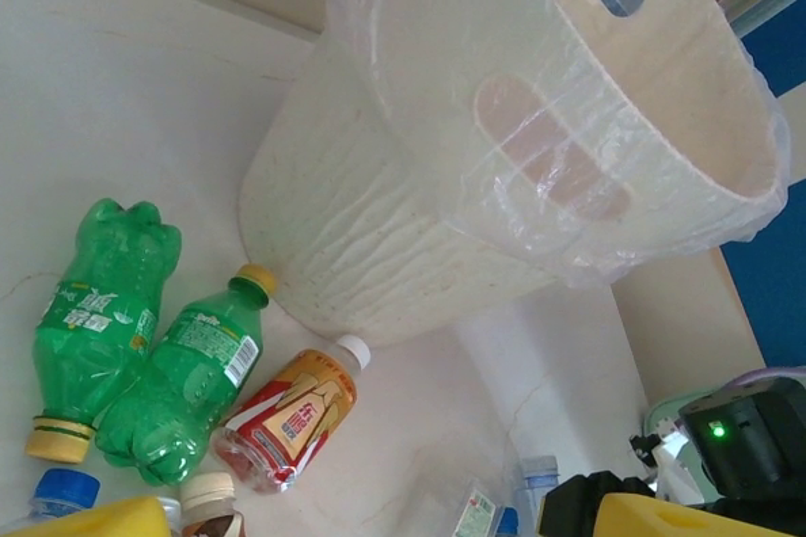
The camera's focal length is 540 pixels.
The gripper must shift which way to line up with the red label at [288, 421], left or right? left
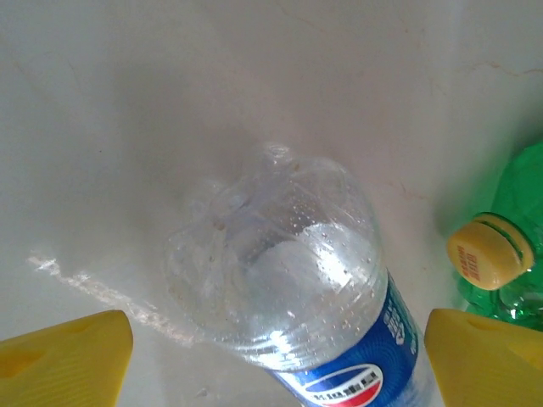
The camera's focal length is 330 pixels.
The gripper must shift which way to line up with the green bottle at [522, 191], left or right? right
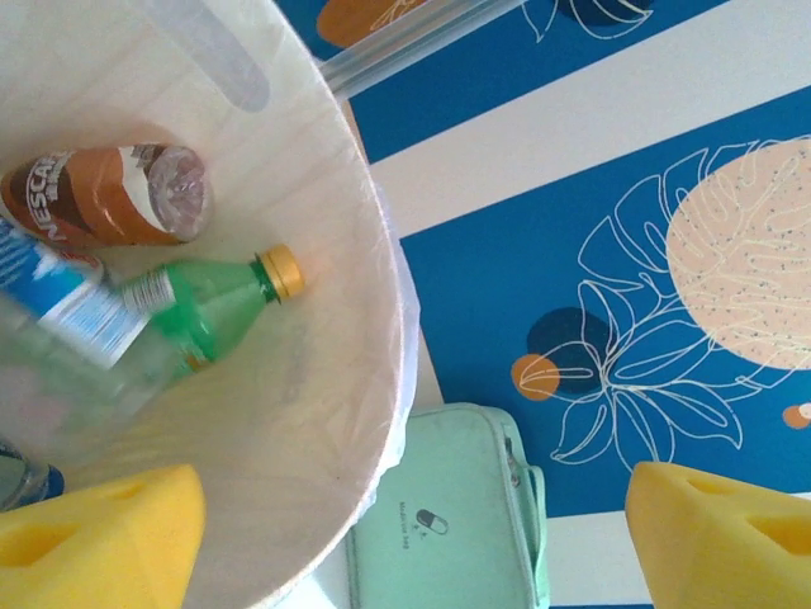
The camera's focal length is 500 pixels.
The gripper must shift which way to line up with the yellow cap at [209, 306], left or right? left
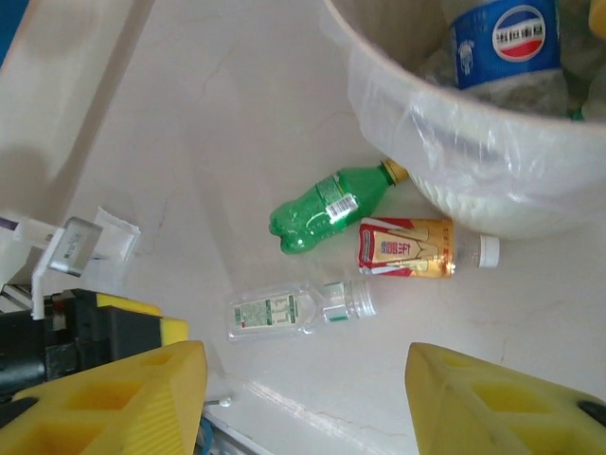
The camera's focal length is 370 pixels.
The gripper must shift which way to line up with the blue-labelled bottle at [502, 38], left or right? right
